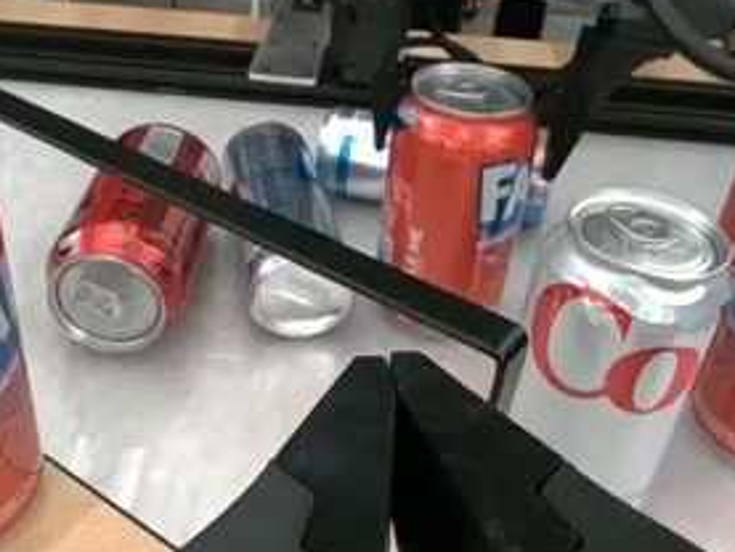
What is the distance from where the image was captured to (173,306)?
386 mm

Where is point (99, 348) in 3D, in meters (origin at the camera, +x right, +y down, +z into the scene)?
(-0.125, 0.034, 0.391)

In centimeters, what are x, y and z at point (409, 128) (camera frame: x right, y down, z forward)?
(1.7, -6.3, 36.6)

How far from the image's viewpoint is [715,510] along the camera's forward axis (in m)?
0.363

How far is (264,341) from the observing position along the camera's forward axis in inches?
16.32

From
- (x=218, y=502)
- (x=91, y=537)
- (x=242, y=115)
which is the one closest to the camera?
(x=91, y=537)

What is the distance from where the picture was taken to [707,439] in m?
0.392

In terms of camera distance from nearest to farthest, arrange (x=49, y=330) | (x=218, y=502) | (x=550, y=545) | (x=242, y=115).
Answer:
(x=550, y=545) → (x=218, y=502) → (x=49, y=330) → (x=242, y=115)

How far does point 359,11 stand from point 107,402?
204 millimetres

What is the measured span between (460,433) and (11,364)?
188 mm

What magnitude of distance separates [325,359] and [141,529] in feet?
0.490

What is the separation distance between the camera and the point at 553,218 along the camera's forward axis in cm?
52.8

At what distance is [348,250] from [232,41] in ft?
1.794

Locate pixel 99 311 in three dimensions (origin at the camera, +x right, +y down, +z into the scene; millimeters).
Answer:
(-121, 16, 379)

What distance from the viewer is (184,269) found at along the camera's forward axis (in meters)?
0.392

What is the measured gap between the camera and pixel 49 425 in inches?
14.05

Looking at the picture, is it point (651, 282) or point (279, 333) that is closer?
point (651, 282)

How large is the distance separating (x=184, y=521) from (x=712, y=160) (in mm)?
448

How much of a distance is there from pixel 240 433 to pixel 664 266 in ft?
0.603

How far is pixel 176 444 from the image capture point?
35.7 centimetres

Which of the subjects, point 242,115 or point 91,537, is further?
point 242,115

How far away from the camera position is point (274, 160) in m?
0.456

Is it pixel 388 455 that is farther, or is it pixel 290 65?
pixel 290 65
